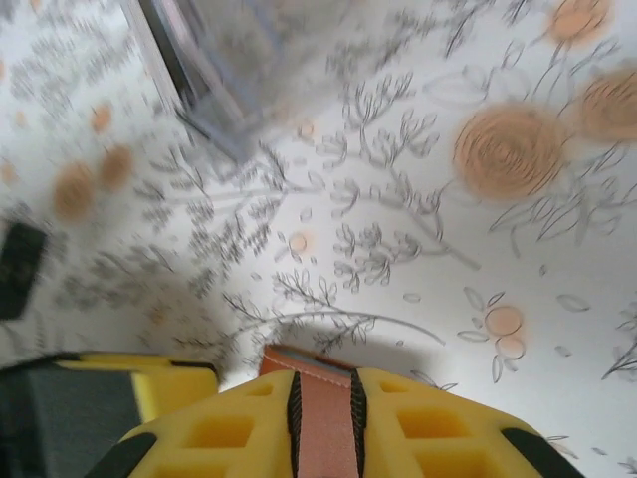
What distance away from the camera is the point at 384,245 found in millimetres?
169

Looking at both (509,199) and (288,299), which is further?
(288,299)

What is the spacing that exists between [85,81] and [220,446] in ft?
0.914

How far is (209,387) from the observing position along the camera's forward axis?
0.169 meters

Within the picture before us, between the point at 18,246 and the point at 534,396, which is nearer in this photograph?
the point at 534,396

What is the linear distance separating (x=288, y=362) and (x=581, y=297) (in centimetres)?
11.5

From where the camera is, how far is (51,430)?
5.19 inches

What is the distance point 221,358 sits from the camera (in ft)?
0.652

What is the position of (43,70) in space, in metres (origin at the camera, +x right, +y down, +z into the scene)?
(-0.203, -0.123, 0.281)

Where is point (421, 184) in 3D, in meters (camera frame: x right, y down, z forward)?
(0.042, -0.023, 0.164)

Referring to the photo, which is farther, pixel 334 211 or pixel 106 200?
pixel 106 200

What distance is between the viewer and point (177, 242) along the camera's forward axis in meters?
0.216

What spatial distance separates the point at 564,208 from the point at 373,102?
0.090 metres

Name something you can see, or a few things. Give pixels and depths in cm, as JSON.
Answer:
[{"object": "brown leather", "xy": [323, 428], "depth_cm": 16.7}]

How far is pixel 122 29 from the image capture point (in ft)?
0.818

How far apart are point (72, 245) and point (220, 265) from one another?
122mm

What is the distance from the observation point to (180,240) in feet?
0.707

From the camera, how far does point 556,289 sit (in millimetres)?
142
